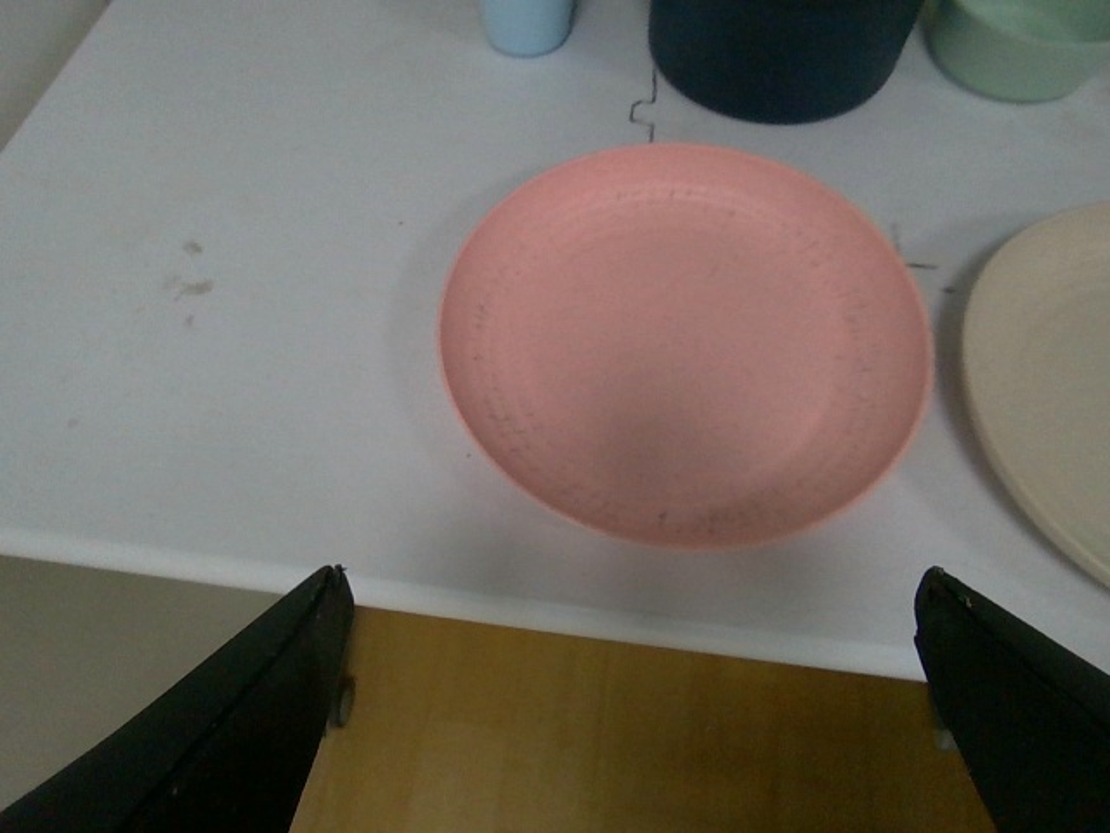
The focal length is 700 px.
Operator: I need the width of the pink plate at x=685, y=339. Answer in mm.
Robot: 222 mm.
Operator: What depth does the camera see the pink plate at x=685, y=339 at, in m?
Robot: 0.346 m.
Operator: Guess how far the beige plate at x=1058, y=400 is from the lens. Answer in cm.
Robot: 31.6 cm.
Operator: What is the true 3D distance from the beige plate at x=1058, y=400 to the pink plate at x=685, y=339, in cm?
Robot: 17.3 cm.
